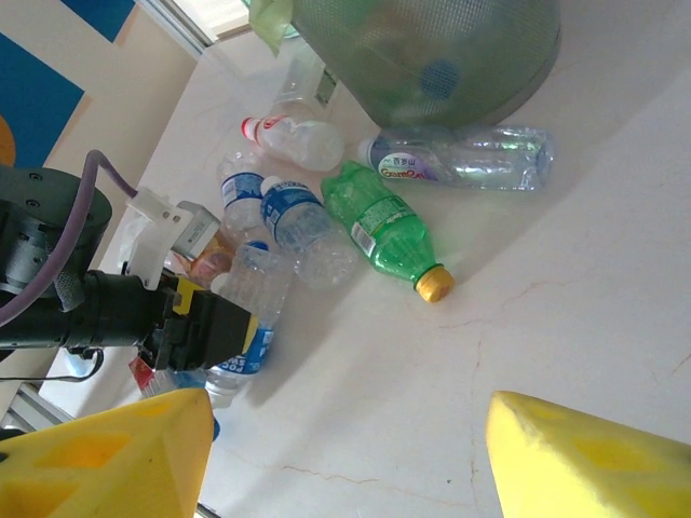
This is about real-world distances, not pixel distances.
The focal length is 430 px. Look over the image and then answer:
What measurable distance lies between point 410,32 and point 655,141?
20.8 cm

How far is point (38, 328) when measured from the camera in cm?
27.3

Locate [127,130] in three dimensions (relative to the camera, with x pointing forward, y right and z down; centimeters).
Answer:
(80.2, -41.0, -24.6)

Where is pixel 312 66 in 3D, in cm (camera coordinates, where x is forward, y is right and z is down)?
(53.2, -3.9, -24.3)

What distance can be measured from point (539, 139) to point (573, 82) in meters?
0.102

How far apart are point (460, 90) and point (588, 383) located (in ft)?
0.836

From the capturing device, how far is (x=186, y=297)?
0.350 m

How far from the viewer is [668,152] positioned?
0.318 m

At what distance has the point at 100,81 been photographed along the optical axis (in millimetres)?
756

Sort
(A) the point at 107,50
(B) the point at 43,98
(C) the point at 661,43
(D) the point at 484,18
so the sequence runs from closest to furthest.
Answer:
(D) the point at 484,18 < (C) the point at 661,43 < (B) the point at 43,98 < (A) the point at 107,50

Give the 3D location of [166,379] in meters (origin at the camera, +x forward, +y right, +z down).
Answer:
(0.429, -0.179, 0.122)

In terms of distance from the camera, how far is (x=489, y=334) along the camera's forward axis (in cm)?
33.4

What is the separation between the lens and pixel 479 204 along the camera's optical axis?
38.4cm

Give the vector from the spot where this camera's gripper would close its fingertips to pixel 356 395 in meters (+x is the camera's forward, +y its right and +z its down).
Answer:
(0.279, 0.010, 0.086)

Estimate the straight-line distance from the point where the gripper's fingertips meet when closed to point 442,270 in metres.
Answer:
0.265

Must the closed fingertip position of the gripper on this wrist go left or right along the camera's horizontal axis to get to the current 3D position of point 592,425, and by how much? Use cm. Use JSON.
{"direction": "right", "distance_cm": 4.2}

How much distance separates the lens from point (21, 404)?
67.4 cm

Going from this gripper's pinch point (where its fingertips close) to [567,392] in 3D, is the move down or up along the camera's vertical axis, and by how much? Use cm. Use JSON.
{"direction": "down", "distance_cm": 5.8}

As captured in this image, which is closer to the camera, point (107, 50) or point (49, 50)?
point (49, 50)

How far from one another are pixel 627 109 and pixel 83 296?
43.8 cm

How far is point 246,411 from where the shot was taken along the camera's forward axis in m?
0.430

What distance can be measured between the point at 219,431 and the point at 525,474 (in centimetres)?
41.5

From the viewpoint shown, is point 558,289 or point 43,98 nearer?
point 558,289

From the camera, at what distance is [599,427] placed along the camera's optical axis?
73mm

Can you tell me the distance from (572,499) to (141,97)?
36.82 inches

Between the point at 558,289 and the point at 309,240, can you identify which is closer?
the point at 558,289

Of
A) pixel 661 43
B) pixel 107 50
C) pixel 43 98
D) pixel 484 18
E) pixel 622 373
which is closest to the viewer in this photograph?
pixel 622 373
